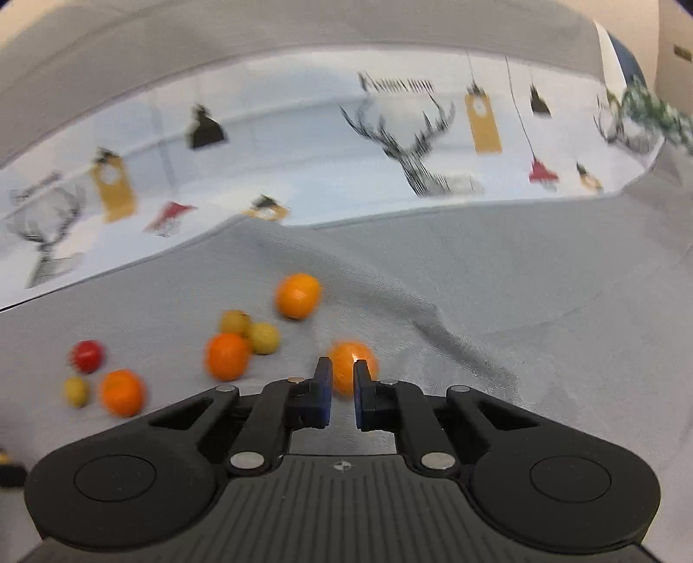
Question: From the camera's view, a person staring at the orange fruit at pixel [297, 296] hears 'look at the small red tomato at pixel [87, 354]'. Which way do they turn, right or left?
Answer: Left

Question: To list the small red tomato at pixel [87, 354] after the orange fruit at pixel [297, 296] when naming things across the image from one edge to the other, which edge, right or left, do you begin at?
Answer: Right

